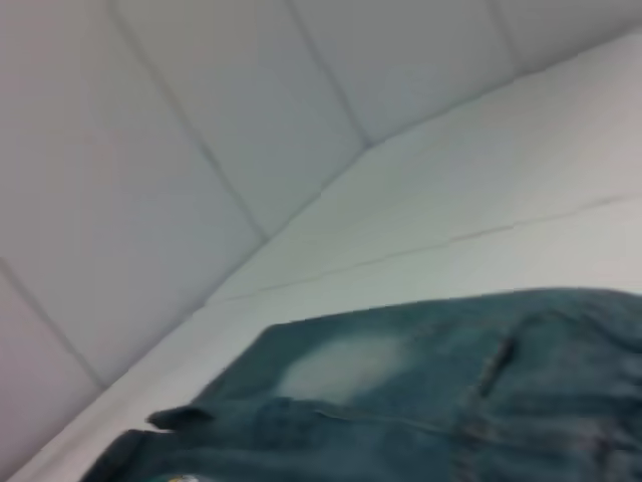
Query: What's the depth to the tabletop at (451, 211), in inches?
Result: 28.4
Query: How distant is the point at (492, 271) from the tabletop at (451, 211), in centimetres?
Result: 20.3
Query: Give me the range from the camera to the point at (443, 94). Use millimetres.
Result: 1220
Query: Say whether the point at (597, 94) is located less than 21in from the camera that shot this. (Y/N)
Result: N.
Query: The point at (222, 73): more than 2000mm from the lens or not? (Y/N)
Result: N.
